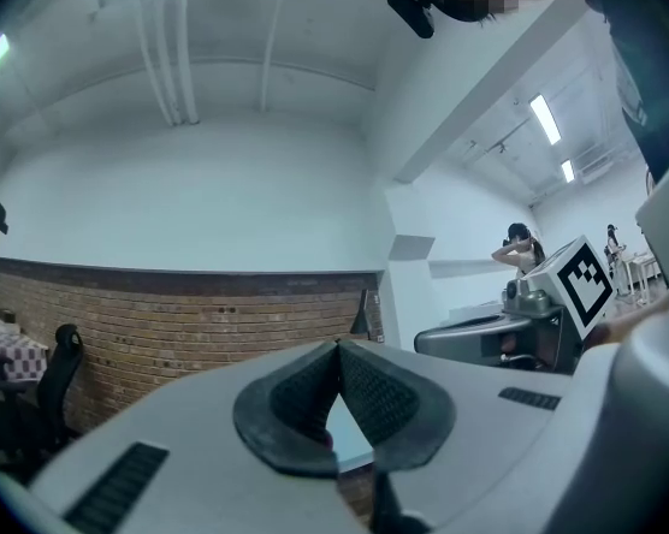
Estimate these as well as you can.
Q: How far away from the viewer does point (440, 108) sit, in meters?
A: 0.81 meters.
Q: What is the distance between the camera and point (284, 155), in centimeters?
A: 132 centimeters.
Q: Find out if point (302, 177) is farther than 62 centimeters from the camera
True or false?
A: True.
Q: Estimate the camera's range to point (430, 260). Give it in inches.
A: Estimated at 58 inches.
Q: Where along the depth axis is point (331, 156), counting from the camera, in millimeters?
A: 1476 millimeters from the camera.
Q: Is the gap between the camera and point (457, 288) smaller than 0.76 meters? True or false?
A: False.
